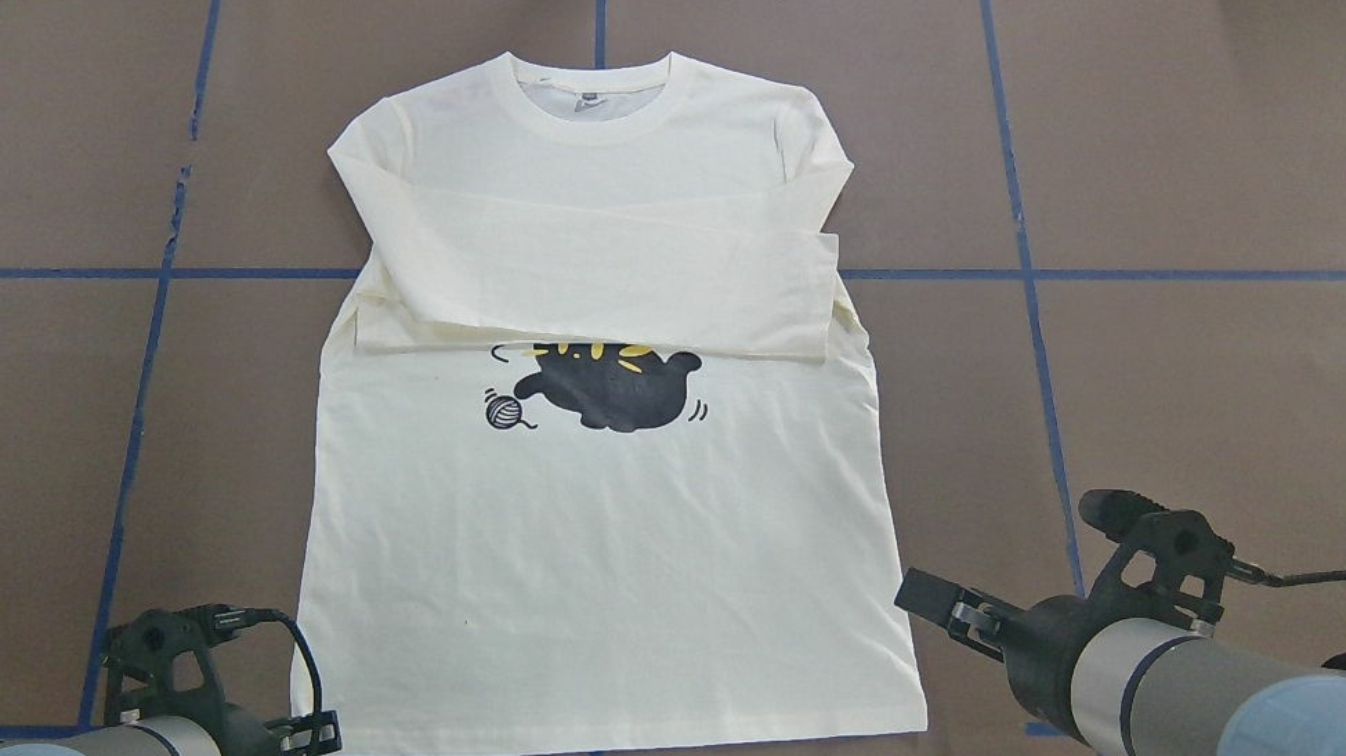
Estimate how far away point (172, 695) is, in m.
0.57
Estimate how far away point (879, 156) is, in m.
0.94
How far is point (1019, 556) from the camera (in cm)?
81.2
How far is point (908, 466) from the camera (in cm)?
83.4
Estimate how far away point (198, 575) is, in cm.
79.4
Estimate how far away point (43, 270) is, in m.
0.89
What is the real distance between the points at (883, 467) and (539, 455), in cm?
29.7
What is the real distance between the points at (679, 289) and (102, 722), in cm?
59.4
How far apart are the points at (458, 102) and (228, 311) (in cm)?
30.0
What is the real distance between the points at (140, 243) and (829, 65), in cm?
69.3
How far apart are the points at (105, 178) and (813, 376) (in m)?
0.70
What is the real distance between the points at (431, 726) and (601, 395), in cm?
30.5
